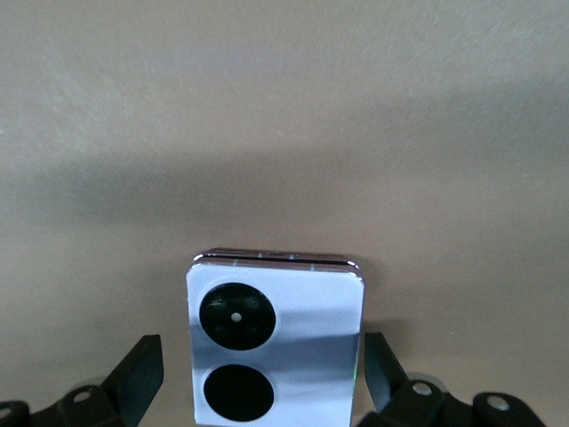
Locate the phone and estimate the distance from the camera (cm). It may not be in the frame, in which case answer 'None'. [274, 348], 14 cm
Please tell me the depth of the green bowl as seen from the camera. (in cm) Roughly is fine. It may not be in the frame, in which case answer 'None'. None
